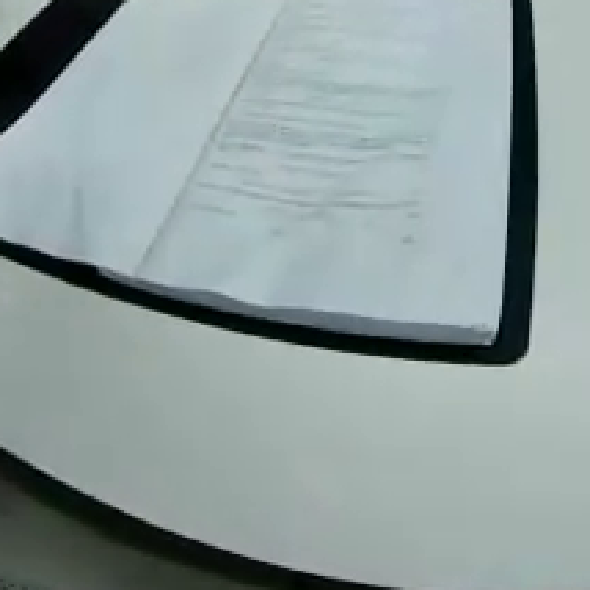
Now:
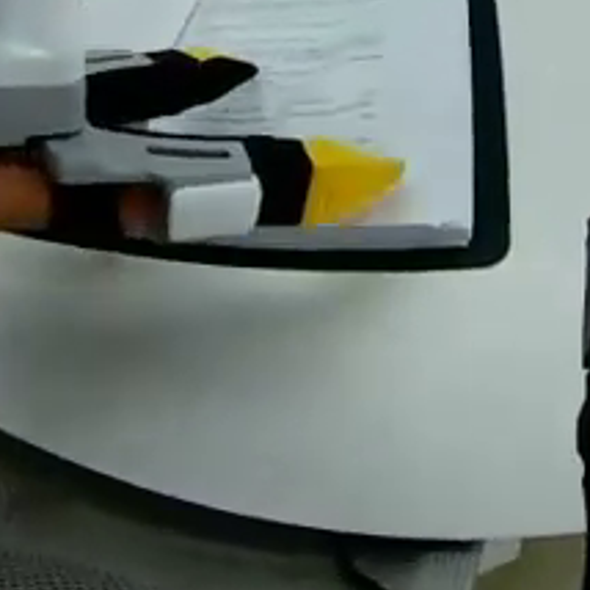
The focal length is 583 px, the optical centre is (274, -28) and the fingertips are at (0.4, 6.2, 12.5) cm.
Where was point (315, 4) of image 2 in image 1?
[366, 91]
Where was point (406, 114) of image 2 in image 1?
[448, 218]
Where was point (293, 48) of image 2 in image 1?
[343, 134]
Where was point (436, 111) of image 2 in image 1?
[475, 219]
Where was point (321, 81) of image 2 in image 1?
[369, 173]
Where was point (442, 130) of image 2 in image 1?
[478, 238]
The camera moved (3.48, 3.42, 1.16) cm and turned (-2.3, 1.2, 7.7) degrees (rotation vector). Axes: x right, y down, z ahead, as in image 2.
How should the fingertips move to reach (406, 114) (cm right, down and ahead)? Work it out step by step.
Match in image 1: (448, 218)
Lens distortion: too large to triangulate
Estimated depth: about 26.2 cm
Right of the camera: about 6.2 cm
Down from the camera: about 6.7 cm
Offset = (right, down, depth) - fingertips = (6.2, 6.7, 26.2) - (0.4, 6.2, 12.5) = (5.8, 0.5, 13.7) cm
Would closing now pinch that exact spot? no
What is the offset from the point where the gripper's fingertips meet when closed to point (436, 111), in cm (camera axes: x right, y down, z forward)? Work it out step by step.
Match in image 1: (475, 219)
Lens distortion: too large to triangulate
Estimated depth: about 25.6 cm
Right of the camera: about 7.5 cm
Down from the camera: about 6.4 cm
Offset = (right, down, depth) - fingertips = (7.5, 6.4, 25.6) - (0.4, 6.2, 12.5) = (7.1, 0.2, 13.1) cm
Would closing now pinch that exact spot? no
